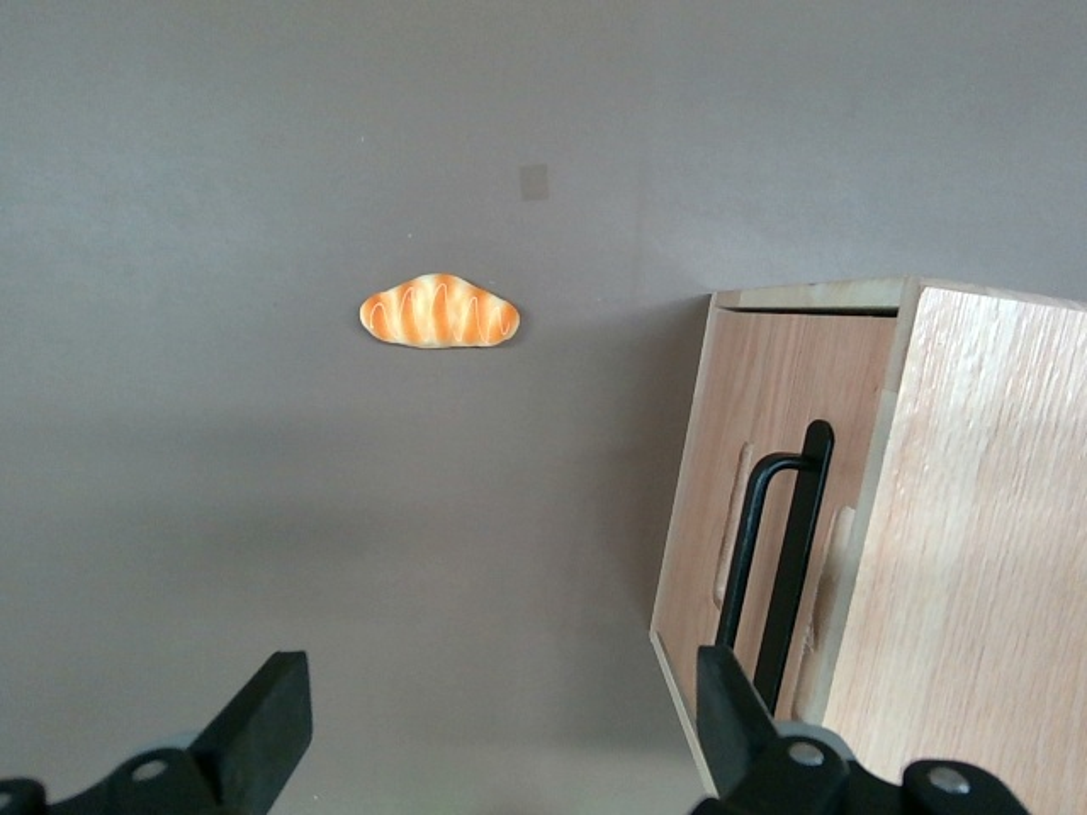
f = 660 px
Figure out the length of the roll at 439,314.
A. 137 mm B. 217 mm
A
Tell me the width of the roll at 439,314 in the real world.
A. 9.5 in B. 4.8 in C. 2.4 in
C
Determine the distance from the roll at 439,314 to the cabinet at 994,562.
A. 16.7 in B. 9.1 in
A
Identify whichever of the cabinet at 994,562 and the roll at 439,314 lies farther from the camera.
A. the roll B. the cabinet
A
